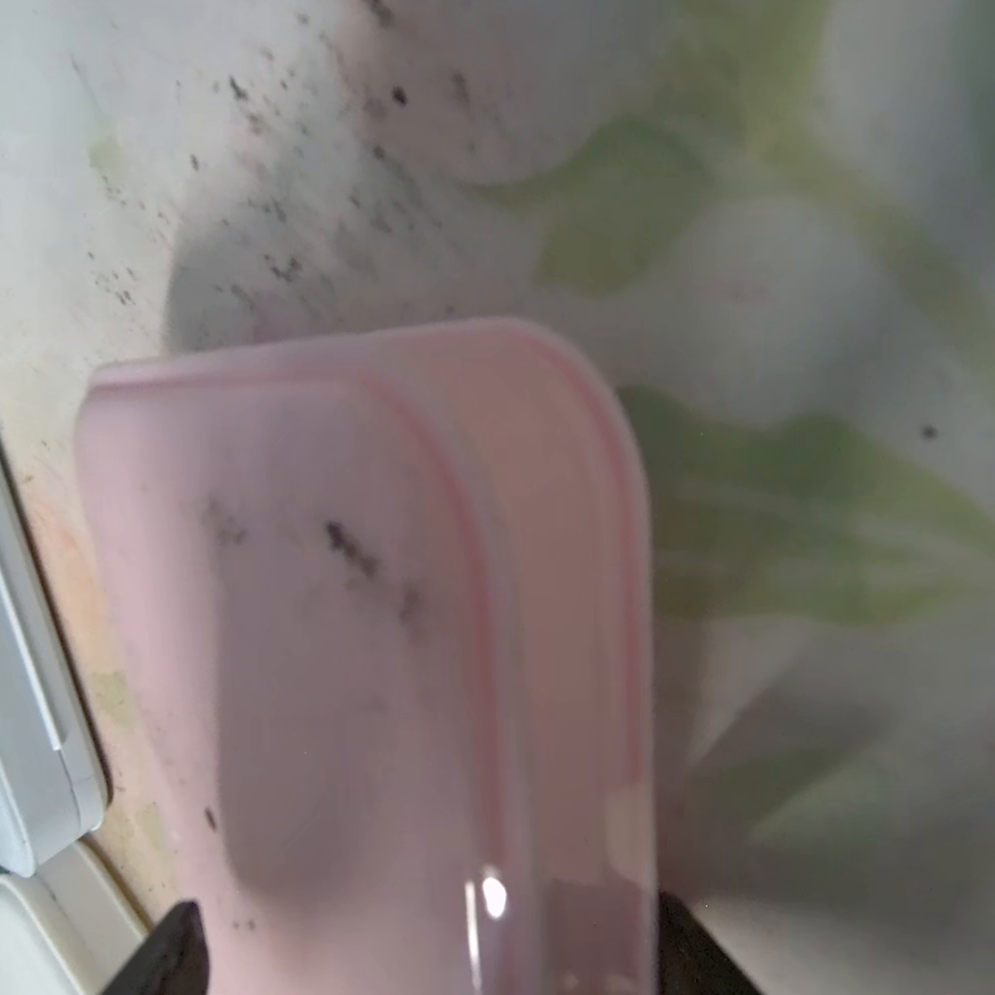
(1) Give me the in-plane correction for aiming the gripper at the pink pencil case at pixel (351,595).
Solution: 0 inches left and 2 inches up
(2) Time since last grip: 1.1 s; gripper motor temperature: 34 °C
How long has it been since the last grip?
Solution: It has been 1.1 s since the last grip.
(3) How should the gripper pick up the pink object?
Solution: Gently, by its opposite sides.
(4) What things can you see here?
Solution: I can see a pink plastic case-like object, part of a white or grey object at the left, and a leaf-patterned surface with dark specks.
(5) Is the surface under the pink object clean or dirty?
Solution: Dirty, with dark specks and smudges.
